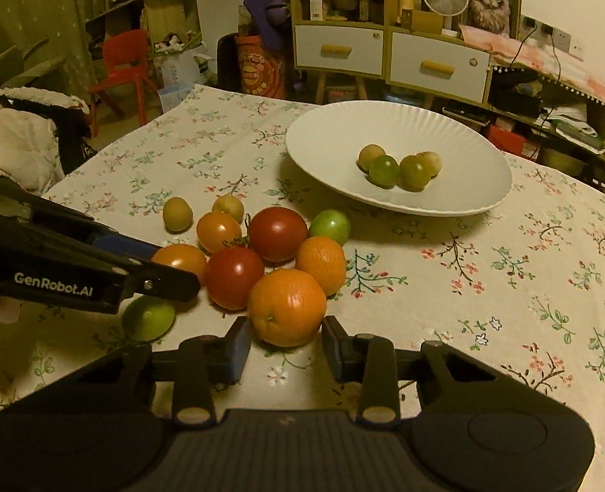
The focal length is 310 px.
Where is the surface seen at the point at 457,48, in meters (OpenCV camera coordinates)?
(0.547, -0.680, 0.831)

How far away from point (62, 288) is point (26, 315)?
6.40 inches

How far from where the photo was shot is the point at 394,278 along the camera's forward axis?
0.20 m

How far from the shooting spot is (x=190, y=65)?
1.39 meters

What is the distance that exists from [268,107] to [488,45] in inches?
35.96

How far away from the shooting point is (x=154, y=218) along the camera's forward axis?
0.26 meters

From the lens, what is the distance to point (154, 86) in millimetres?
1384

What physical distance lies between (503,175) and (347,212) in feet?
0.48

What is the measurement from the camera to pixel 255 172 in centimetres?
30.1

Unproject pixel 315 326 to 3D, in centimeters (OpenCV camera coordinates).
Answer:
(0.7, 4.1, 15.7)

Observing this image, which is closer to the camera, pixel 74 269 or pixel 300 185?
pixel 74 269

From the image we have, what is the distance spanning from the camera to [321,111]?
313 millimetres

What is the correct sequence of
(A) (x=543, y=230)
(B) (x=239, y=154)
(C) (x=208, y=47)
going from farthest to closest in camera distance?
(C) (x=208, y=47)
(B) (x=239, y=154)
(A) (x=543, y=230)

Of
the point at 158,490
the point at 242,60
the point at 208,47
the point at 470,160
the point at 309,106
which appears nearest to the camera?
the point at 158,490

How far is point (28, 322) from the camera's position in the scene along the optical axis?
171mm

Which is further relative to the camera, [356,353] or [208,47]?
[208,47]

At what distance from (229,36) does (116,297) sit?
151.3cm

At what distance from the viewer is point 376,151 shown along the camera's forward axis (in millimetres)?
275

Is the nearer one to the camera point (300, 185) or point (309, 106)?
point (300, 185)

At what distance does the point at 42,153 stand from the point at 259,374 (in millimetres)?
569

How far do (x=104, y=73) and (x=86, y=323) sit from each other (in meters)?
2.32

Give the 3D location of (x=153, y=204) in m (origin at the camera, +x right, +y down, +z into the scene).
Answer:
(-0.141, -0.040, 0.275)

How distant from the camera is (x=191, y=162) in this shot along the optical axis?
0.32 meters
